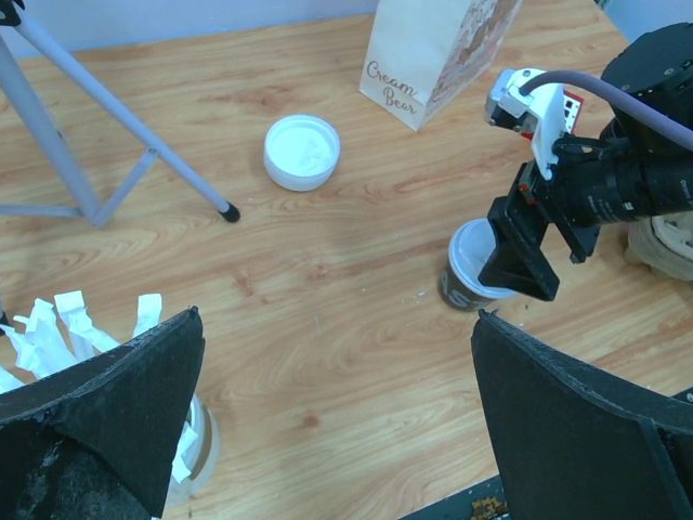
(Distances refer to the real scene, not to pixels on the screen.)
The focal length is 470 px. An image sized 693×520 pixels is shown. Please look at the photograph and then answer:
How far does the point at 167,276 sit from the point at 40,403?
482 millimetres

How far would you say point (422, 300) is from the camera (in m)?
0.56

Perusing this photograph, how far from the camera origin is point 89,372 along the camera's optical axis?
91 millimetres

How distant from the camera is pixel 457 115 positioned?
707 mm

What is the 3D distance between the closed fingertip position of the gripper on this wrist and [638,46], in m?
0.27

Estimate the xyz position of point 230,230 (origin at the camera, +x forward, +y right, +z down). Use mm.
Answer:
(568, -142, -36)

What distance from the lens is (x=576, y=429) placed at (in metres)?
0.09

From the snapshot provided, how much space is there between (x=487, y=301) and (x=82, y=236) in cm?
46.8

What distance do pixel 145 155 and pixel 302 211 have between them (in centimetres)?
21.1

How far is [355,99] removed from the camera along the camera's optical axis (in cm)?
69.4

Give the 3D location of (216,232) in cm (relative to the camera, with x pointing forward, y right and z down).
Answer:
(56.4, -15.8, -3.3)

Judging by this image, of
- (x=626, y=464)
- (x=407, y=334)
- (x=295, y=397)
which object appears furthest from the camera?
(x=407, y=334)

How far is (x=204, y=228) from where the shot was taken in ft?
1.85

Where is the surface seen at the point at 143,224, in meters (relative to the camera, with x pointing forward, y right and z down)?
(0.554, -0.243, -0.042)

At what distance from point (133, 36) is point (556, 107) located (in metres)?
0.61

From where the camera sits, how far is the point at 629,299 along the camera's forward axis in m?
0.60

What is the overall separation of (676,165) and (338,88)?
0.50m

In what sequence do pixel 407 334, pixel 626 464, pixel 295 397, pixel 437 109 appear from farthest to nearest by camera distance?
pixel 437 109, pixel 407 334, pixel 295 397, pixel 626 464

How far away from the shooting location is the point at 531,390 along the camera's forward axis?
0.342ft

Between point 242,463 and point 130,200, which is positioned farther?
point 130,200

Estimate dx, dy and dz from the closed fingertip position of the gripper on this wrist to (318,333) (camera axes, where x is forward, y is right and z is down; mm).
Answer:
(376, -28, 63)

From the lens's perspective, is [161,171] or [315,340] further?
[161,171]

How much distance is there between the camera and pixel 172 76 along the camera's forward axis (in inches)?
26.17

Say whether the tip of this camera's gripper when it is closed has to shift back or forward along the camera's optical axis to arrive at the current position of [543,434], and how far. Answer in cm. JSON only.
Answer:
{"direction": "back", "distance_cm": 5.1}

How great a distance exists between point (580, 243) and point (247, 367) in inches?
13.47

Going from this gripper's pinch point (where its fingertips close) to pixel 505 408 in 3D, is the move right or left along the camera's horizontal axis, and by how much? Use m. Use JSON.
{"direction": "right", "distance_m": 0.043}

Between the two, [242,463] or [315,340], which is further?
[315,340]
